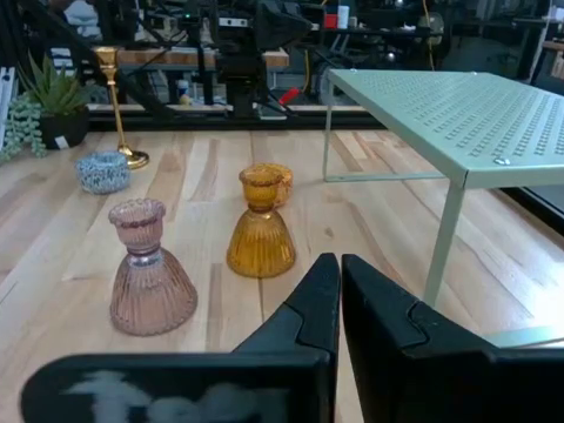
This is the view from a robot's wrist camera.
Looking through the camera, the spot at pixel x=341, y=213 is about 47.3 cm away.
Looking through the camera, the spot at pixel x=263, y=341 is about 6.1 cm away.
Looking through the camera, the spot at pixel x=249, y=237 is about 36.6 cm away.
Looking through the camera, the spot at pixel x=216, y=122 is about 74.2 cm away.
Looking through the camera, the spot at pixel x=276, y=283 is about 35.7 cm away.
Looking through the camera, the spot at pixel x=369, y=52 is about 495.6 cm away.
